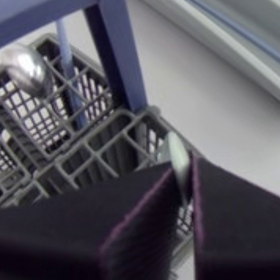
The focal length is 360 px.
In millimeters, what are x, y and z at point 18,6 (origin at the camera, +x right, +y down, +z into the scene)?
(-36, -36, 92)

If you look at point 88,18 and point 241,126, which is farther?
point 241,126

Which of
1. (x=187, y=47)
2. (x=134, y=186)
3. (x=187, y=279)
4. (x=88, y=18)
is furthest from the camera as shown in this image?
(x=187, y=47)

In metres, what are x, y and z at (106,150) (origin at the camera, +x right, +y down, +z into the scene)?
(-0.016, 0.005, 0.165)

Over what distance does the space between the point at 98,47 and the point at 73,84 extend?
51 mm

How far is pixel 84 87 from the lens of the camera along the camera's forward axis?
0.199 meters

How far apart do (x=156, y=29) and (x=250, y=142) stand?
16.0 centimetres

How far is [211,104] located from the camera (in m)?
0.324

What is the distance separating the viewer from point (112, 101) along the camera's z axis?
0.182 m

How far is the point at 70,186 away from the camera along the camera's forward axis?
0.527ft

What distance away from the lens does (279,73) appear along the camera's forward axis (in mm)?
335

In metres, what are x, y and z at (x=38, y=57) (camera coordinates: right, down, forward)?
(-0.056, -0.043, 0.185)

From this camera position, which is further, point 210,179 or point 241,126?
point 241,126

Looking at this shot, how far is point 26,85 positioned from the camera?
0.180 m

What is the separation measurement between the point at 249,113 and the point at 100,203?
0.275m

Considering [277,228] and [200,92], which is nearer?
[277,228]

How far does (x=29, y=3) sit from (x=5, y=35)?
0.011m

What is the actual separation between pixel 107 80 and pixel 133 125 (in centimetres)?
2.5

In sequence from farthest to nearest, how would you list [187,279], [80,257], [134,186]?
[187,279] → [134,186] → [80,257]

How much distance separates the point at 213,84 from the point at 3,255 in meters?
0.312

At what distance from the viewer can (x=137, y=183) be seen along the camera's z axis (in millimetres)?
83

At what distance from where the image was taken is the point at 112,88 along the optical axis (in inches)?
6.71

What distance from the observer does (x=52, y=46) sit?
0.209m
